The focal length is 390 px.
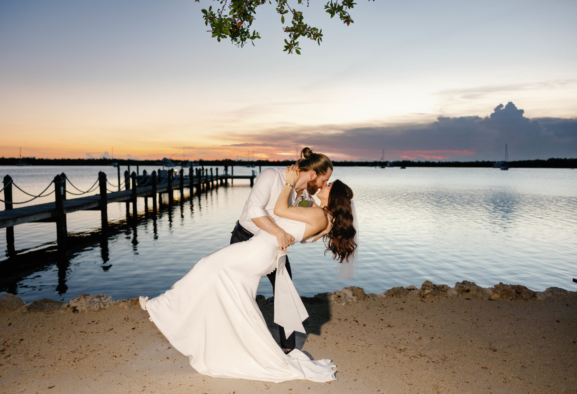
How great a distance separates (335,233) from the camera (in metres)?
4.20

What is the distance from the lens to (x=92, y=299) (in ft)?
18.8

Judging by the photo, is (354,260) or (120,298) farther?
(120,298)

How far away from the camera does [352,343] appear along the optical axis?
4.64 m

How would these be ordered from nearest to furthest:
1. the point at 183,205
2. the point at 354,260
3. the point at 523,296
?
the point at 354,260 < the point at 523,296 < the point at 183,205

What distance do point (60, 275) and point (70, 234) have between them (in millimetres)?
6619

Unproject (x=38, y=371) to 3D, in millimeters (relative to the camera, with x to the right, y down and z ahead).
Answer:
(-2496, 1739, 3861)

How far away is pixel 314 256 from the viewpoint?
13133 mm

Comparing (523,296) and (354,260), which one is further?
(523,296)

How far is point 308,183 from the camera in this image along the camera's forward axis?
155 inches

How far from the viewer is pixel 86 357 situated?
4199 millimetres

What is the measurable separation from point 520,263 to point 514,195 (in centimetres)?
2780

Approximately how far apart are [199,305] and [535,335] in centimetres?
419

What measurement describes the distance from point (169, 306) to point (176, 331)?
0.80 feet

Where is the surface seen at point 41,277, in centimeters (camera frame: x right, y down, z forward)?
(-668, 217, 1045)

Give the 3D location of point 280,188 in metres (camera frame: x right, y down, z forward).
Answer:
(-0.08, -0.09, 4.06)

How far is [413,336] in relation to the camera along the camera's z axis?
4.87 meters

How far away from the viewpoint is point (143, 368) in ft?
12.9

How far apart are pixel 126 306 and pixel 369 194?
33.9 meters

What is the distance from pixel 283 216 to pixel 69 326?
3.49 m

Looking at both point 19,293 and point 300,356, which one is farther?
point 19,293

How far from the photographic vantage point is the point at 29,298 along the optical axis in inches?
342

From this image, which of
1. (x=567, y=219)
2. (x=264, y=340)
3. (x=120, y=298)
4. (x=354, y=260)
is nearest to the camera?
(x=264, y=340)
